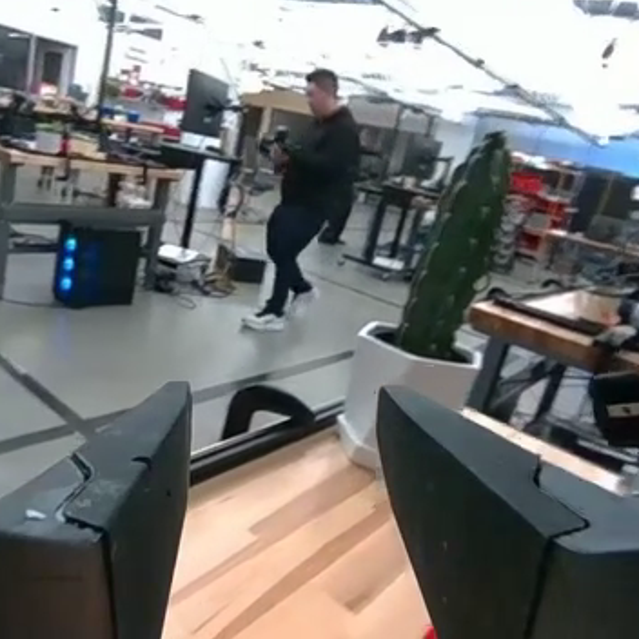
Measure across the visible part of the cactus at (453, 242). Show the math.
Real size ≈ 6.2 cm
Opposite edges: (431, 236), (490, 253)
Size in the image = sqrt((490 - 431)^2 + (253 - 236)^2) = 61 px
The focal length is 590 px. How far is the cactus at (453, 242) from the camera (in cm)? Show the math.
Distance = focal length * real size / size in the image = 590 * 6.2 / 61 = 60.0 cm
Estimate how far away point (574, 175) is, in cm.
487.3
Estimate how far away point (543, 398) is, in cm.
252.9
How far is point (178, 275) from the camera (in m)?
4.38
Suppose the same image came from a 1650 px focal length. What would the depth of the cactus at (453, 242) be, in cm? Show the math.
Distance = focal length * real size / size in the image = 1650 * 6.2 / 61 = 167.7 cm
